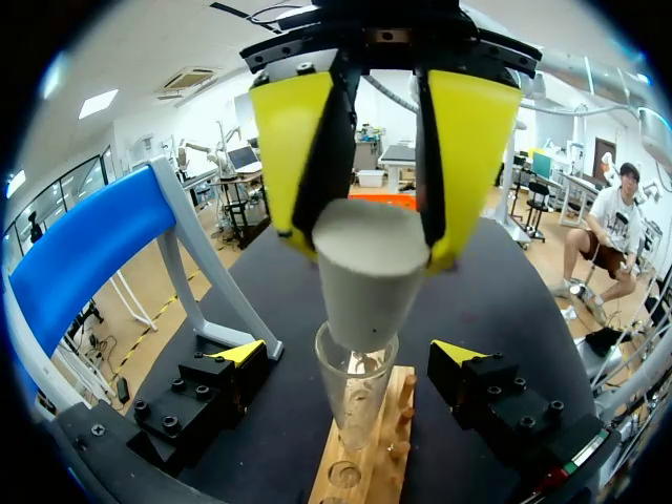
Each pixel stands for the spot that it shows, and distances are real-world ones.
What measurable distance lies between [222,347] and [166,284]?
220.8 cm

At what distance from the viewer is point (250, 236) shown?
2229 mm

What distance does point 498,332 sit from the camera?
0.265 metres

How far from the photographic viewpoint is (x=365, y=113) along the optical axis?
13.381 feet

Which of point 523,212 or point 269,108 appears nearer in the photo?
point 269,108

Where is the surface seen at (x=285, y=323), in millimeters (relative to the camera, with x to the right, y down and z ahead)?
(-93, 93, 321)

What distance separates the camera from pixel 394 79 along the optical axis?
3487mm

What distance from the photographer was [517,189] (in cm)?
207.8

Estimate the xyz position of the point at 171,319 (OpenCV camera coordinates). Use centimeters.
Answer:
(-138.8, 45.5, 133.2)

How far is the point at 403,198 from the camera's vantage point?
19.37 inches

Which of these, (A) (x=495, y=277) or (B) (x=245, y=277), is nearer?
(A) (x=495, y=277)

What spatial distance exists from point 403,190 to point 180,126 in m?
4.937

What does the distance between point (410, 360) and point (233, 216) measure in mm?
2161

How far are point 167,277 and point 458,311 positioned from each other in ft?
8.501

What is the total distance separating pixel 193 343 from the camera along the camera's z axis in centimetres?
28.5

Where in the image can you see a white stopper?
(362, 284)

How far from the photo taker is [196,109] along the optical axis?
3474 millimetres

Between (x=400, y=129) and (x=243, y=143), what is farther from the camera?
(x=400, y=129)
